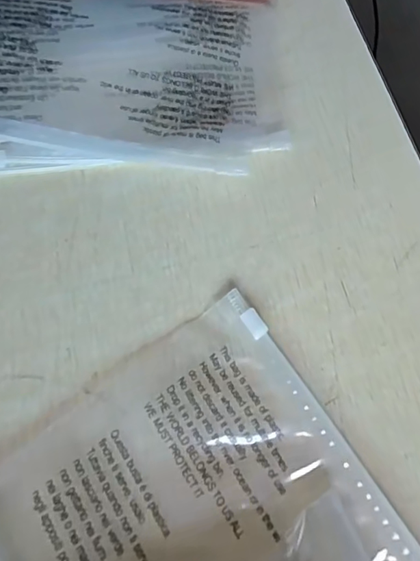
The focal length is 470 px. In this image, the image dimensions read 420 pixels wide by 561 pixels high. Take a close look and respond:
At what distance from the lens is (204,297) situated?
217mm

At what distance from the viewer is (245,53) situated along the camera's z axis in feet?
0.767

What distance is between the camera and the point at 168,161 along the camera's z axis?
222mm

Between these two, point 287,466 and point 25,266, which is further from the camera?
point 25,266

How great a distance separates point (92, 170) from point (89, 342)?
0.262 feet

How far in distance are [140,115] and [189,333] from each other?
106mm

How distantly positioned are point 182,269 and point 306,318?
0.059m

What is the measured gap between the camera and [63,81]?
0.224 metres

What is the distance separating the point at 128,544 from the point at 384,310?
12.8 cm

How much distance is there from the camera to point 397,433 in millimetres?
200

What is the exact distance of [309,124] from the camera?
23.2 cm

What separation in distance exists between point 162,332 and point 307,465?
74 mm

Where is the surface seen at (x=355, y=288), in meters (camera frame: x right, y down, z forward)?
(0.066, 0.000, 0.215)

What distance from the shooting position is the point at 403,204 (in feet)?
0.732

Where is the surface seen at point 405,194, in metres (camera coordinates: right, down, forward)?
(0.098, -0.044, 0.224)

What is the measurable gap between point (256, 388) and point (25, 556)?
93 millimetres

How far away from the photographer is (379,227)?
8.67 inches

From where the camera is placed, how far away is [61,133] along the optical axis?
22.3cm

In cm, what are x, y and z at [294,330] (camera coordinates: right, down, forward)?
(3.7, 1.7, 21.2)

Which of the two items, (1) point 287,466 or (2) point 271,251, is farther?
(2) point 271,251
